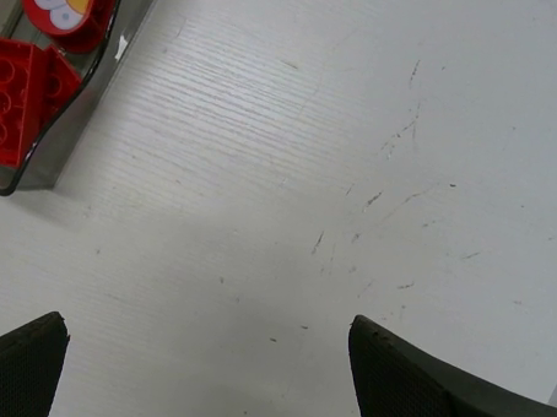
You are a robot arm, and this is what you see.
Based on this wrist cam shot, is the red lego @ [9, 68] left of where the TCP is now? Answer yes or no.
Yes.
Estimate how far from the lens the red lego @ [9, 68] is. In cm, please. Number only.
24.9
